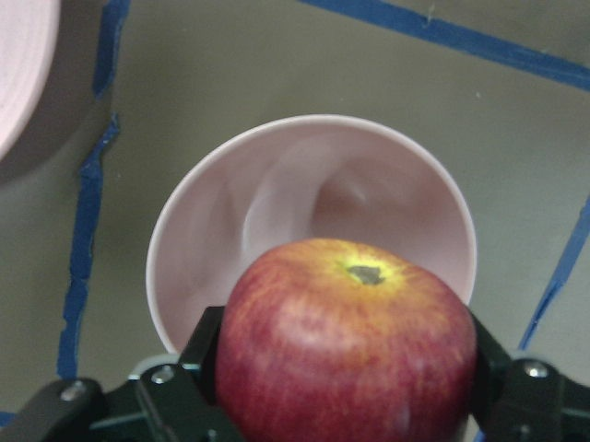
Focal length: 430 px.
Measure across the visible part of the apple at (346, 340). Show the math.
Physical span ≈ 6.9 cm
Edges: (218, 340), (475, 340)
Apparent span = 475 − 218 = 257 px
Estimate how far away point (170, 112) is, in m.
0.187
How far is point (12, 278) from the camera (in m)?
0.202
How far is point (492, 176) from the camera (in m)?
0.212
